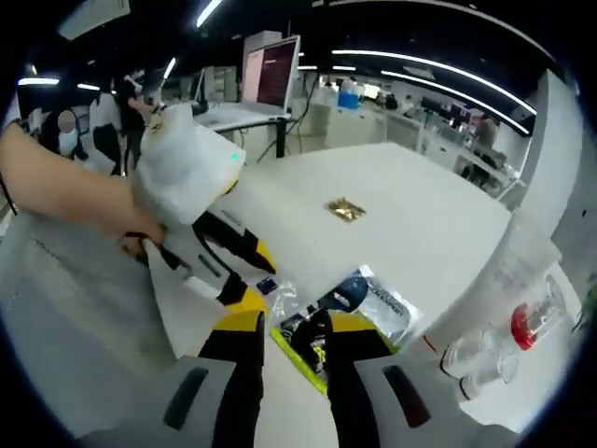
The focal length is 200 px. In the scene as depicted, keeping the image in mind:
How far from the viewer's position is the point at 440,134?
279.9cm

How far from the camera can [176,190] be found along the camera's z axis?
0.360 feet

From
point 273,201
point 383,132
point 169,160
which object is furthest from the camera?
point 383,132

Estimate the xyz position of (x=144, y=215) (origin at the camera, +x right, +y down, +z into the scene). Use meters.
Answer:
(-0.118, -0.008, 0.121)

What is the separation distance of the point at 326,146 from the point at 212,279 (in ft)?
10.560

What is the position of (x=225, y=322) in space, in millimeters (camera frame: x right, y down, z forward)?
(-37, 52, 92)

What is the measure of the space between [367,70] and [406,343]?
5.336m

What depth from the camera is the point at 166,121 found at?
8.8 centimetres

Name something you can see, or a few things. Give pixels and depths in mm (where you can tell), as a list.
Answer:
- red-capped clear bottle (527, 328)
- sachet (270, 285): 240 mm
- green pack (359, 299): 224 mm
- tube (508, 271)

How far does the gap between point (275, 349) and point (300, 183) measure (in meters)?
0.366

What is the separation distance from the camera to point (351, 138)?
2.440 metres

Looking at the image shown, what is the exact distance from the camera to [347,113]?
91.57 inches

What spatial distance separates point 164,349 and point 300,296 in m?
0.179

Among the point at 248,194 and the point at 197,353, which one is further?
the point at 248,194

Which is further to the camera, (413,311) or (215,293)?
(413,311)

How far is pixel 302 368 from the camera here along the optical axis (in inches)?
6.27

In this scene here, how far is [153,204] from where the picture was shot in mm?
113

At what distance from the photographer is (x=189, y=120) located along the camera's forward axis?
0.096 m
